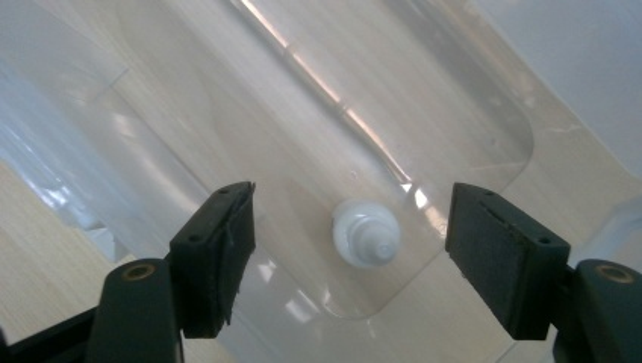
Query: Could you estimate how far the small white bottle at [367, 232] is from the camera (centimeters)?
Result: 15.6 centimetres.
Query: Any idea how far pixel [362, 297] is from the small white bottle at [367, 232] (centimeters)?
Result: 7.0 centimetres.
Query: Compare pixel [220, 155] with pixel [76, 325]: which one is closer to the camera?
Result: Pixel [76, 325].
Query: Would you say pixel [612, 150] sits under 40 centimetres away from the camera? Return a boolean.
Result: True
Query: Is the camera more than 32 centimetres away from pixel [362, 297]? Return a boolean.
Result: False
